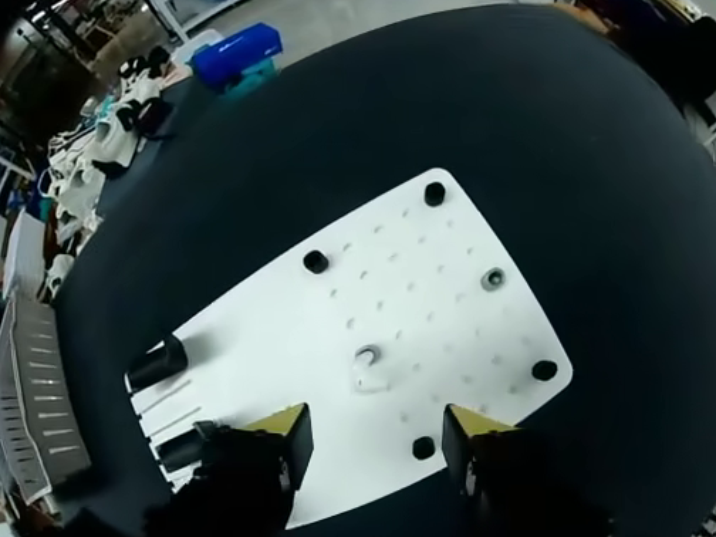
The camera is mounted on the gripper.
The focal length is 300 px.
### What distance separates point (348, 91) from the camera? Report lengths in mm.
223 mm.

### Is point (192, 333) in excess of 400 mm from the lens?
No.

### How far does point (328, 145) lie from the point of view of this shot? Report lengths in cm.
21.0 cm.

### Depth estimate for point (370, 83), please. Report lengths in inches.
8.8 in.

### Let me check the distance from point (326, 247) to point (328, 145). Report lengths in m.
0.085 m.

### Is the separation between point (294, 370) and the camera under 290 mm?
Yes.

